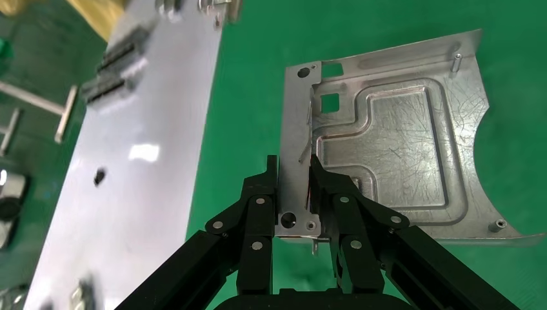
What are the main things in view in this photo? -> A black gripper, a silver metal part with a recessed panel, and some blurry metal items off to the left.
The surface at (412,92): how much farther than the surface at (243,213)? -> Approximately 7.8 centimeters.
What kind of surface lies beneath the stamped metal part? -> A plain green surface
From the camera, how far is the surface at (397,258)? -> Approximately 10.4 centimeters.
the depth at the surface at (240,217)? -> Approximately 11.4 centimeters.
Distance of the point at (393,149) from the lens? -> Approximately 18.6 centimeters.
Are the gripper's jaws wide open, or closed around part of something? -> Closed around part of something
